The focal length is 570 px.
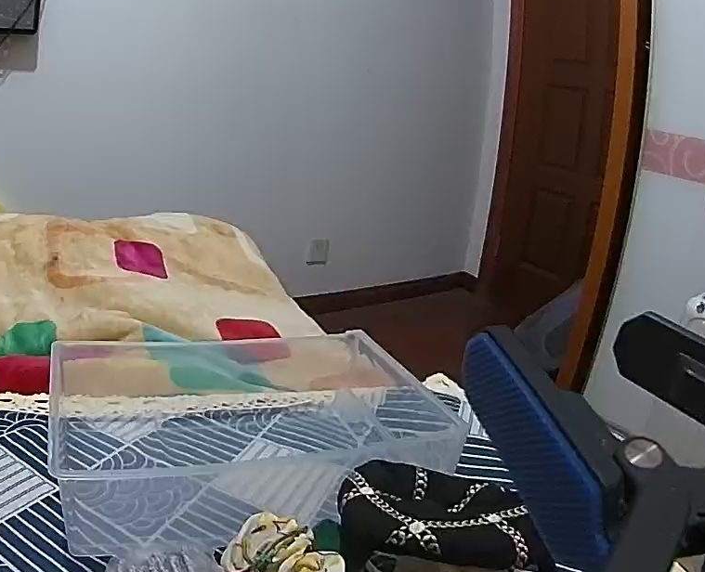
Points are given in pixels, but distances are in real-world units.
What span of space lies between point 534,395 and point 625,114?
1387mm

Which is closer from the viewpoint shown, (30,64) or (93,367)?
(93,367)

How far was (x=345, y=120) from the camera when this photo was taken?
1.983 meters

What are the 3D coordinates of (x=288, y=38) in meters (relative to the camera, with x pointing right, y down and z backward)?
(-0.193, -0.804, -1.733)

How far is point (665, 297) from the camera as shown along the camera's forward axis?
1284 millimetres

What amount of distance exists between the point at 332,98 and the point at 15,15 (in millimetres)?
1099

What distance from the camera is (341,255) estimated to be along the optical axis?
7.205 ft

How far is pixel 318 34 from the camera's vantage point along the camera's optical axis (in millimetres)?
1794

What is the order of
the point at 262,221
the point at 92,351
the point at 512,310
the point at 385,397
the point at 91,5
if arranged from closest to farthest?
the point at 92,351 < the point at 385,397 < the point at 91,5 < the point at 262,221 < the point at 512,310

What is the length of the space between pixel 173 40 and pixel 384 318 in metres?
1.316

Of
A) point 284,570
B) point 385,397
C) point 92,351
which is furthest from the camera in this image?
point 385,397

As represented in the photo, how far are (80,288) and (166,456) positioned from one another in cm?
45.0

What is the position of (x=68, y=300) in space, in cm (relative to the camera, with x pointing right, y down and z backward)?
(-38.6, 3.1, -71.9)

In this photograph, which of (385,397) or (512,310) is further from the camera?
(512,310)

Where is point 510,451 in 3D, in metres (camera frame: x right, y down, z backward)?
(0.032, 0.033, -0.108)

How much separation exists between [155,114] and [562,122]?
1542mm

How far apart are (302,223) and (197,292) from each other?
120.1 cm

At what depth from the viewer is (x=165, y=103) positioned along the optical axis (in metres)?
1.572

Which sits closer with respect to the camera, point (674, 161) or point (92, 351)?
point (92, 351)

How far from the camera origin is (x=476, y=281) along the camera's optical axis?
8.580 feet

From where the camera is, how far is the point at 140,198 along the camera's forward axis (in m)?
1.637

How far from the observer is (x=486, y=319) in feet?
7.782

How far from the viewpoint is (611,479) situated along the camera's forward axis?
0.080m
